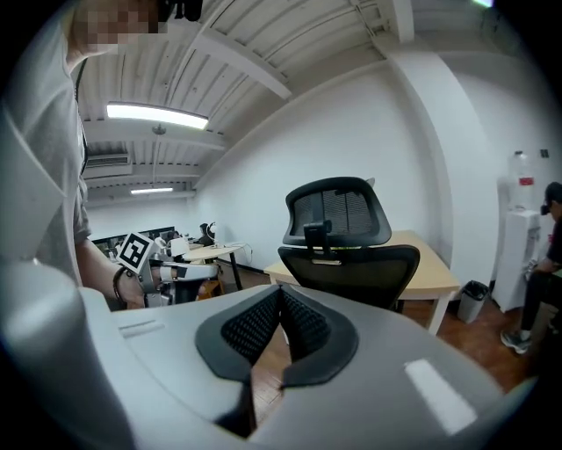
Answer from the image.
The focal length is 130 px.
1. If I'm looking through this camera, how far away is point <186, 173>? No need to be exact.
3.0 m
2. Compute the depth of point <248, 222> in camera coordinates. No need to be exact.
2.3 m
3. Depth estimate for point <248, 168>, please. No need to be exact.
2.1 m
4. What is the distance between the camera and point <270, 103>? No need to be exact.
1.5 m
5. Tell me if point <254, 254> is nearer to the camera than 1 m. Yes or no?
no
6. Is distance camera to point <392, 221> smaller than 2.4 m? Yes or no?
yes
